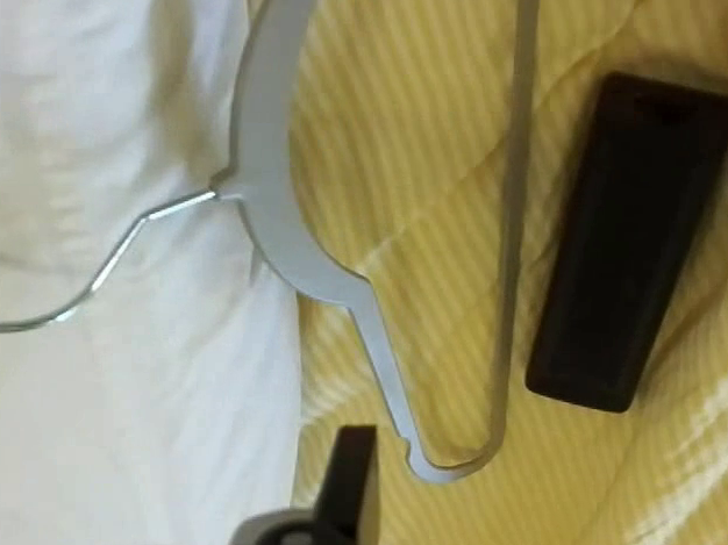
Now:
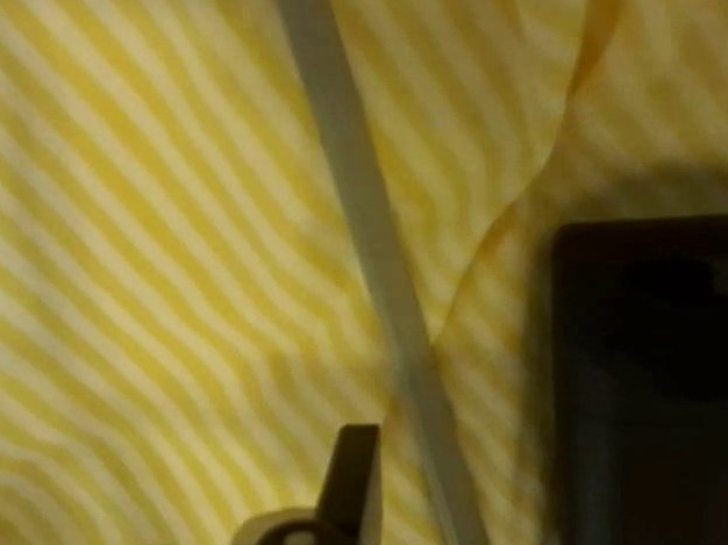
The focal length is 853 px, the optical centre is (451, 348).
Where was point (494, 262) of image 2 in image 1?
[576, 78]
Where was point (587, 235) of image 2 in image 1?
[623, 77]
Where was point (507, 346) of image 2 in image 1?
[567, 125]
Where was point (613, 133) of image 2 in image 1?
[649, 30]
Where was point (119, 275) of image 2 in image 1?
[397, 32]
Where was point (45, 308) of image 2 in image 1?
[356, 37]
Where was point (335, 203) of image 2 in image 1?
[511, 26]
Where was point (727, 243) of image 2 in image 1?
[685, 98]
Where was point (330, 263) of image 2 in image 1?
[498, 55]
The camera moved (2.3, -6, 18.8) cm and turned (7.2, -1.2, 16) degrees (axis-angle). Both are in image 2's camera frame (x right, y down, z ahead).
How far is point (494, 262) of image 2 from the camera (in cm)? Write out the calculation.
Match in image 1: (576, 78)
Lens distortion: small
With the camera's turn undone = (576, 78) rotated by (-7.2, 1.2, -16) degrees = (527, 165)
Disparity in y = 165 - 262 = -97 px
Pixels from centre = 165 - 348 = -183 px
Depth = (focal length * move down - pixels from centre * move ahead) / disparity = (853 * (-6) - (-183) * 18.8) / (-97) = (-5118 - (-3440.4)) / (-97) = -1677.6 / (-97) = 17.3 cm
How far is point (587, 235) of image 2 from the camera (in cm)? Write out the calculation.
Match in image 1: (623, 77)
Lens distortion: small
With the camera's turn undone = (623, 77) rotated by (-7.2, 1.2, -16) degrees = (571, 151)
Disparity in y = 151 - 235 = -84 px
Pixels from centre = 151 - 348 = -197 px
Depth = (focal length * move down - pixels from centre * move ahead) / disparity = (853 * (-6) - (-197) * 18.8) / (-84) = (-5118 - (-3703.6)) / (-84) = -1414.4 / (-84) = 16.8 cm
